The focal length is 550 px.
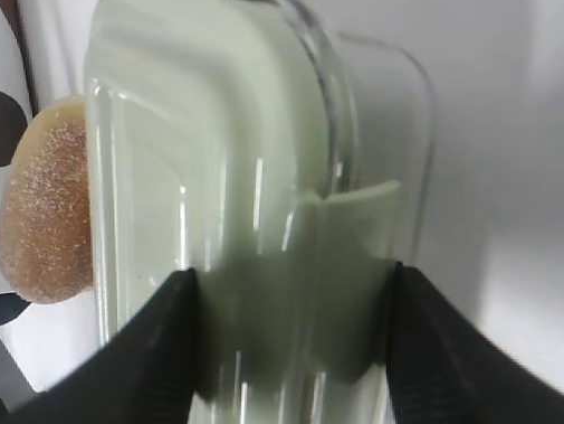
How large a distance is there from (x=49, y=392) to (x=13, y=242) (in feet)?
0.64

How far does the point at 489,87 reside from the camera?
12.5 cm

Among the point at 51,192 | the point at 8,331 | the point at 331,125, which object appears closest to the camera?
the point at 331,125

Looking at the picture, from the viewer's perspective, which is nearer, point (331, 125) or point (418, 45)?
point (331, 125)

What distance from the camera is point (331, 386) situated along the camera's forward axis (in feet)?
0.34

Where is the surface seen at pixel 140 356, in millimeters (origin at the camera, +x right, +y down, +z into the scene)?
(-21, 22, 85)

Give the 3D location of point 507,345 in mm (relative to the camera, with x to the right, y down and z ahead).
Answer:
(55, 33, 135)

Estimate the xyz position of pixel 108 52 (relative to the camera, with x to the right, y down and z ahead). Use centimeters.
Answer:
(-4.2, -3.9, 13.5)

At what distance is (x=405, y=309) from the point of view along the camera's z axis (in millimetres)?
100

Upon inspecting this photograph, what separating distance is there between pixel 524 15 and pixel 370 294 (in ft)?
0.23

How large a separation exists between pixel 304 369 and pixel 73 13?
0.917 feet

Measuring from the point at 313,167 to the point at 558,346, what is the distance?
0.08 metres

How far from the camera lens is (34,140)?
0.25 metres

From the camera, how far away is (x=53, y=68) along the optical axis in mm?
353

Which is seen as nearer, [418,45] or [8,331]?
[418,45]

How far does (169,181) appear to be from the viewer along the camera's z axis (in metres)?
0.12

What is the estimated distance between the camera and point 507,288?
0.434 feet

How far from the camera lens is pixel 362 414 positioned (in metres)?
0.11

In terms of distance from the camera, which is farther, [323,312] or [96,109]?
[96,109]

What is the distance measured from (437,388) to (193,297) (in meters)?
0.05

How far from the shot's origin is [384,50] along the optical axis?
0.15 metres

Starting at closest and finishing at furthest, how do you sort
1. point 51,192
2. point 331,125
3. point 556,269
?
point 331,125, point 556,269, point 51,192

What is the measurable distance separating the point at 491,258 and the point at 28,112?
1.132ft
